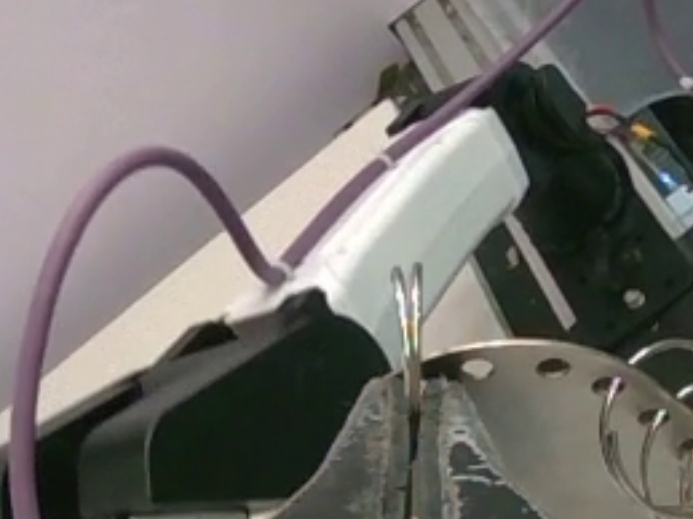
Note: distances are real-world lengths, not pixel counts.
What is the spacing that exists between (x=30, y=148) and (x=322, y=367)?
0.621 m

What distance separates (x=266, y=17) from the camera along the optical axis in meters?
0.914

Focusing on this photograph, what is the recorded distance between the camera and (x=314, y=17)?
0.924 meters

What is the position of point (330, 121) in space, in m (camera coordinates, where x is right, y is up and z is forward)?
(-0.012, 0.117, 0.983)

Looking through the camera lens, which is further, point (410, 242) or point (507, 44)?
point (507, 44)

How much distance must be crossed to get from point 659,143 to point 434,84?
0.235 m

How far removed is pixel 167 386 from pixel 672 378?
1.065 feet

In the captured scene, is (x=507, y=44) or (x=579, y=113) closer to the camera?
(x=579, y=113)

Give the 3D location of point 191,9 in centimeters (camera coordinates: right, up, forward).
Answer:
(-11.7, 19.2, 89.5)

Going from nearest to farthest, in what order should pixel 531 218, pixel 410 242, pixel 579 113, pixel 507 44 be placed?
pixel 410 242 < pixel 579 113 < pixel 531 218 < pixel 507 44

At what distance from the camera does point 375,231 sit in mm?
465

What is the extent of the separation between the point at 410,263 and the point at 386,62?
0.518m

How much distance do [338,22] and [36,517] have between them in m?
0.654

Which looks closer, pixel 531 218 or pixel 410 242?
pixel 410 242

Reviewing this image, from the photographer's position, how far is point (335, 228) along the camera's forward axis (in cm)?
48.8

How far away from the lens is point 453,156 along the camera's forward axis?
52.7cm

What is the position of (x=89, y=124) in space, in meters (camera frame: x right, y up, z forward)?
(-0.203, 0.108, 0.936)

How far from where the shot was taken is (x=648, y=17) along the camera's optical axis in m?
0.753

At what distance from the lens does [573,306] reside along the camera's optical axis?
2.171 ft

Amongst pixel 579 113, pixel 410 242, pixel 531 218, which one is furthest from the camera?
pixel 531 218

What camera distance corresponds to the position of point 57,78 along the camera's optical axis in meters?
0.905

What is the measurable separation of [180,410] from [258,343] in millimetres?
59

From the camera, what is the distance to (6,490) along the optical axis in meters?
0.349
